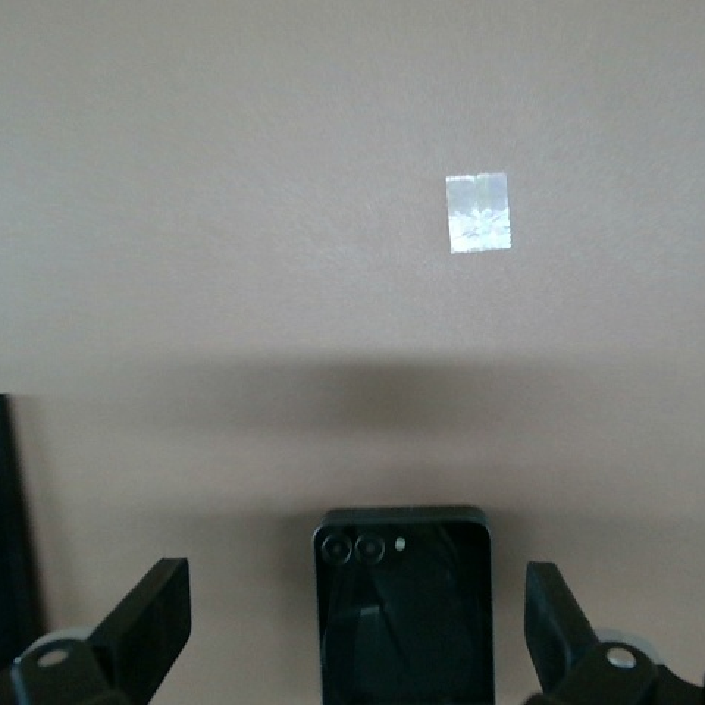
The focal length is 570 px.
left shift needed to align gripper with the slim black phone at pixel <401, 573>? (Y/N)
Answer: N
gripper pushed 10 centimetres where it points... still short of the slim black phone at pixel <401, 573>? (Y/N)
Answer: N
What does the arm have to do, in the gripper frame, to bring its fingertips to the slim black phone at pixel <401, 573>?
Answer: right by 1.3 centimetres, down by 2.6 centimetres, forward by 5.4 centimetres
